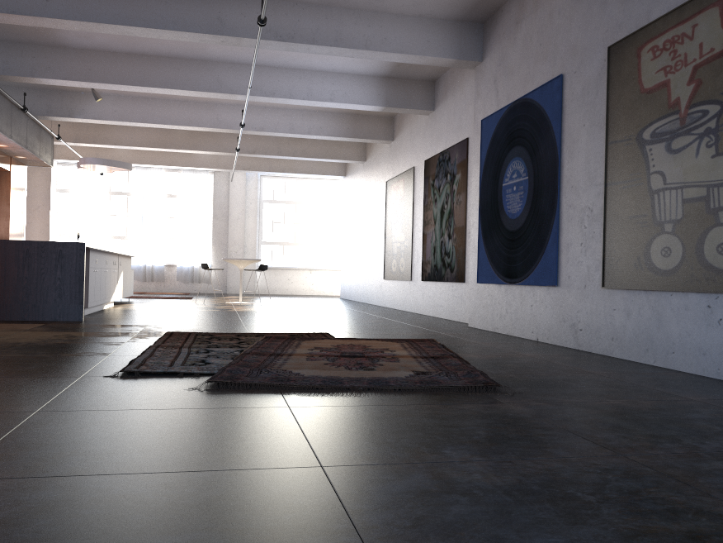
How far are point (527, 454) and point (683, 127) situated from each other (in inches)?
142

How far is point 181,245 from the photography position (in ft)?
73.9

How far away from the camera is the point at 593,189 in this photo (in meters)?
6.54

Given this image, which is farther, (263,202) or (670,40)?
(263,202)

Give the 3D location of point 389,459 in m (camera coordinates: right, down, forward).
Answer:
(0.10, 0.65, 2.51)

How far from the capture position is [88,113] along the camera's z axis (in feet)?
46.2

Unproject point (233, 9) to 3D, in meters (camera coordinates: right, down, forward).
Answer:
(-1.53, -3.14, 8.88)

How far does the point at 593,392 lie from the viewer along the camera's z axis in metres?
4.13

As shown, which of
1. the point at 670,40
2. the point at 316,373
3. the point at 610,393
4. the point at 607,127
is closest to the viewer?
the point at 610,393

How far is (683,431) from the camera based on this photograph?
3.08 meters

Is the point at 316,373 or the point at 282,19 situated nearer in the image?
the point at 316,373

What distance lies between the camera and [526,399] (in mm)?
3829

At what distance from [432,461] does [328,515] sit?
2.18ft

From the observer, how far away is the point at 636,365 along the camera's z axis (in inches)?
217

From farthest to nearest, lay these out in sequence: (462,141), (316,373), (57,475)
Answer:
(462,141) → (316,373) → (57,475)

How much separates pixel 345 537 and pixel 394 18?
27.7 ft

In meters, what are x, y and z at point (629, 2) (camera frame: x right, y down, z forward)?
(2.24, -2.26, 6.05)

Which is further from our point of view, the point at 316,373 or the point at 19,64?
the point at 19,64

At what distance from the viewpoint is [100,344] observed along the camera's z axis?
6.30m

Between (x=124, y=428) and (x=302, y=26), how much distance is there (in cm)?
708

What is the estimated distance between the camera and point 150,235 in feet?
73.4

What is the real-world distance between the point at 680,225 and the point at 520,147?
3.15 meters

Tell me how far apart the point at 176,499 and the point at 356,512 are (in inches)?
19.9
